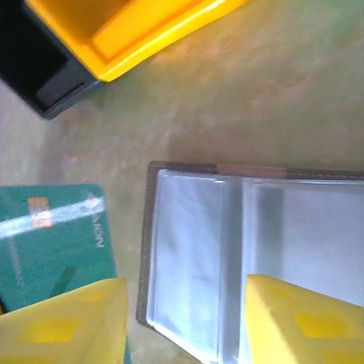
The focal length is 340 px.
So how far away from us is the teal credit card at pixel (43, 246) in this picture? Reply in plain English.
Answer: From the look of it, the teal credit card at pixel (43, 246) is 118mm from the camera.
To get my fingers lined up with the teal credit card at pixel (43, 246), which way and how far do I move sideways? Reply in plain English.
Answer: Centering the tool tip on the teal credit card at pixel (43, 246) calls for a sideways translation of 50mm left.
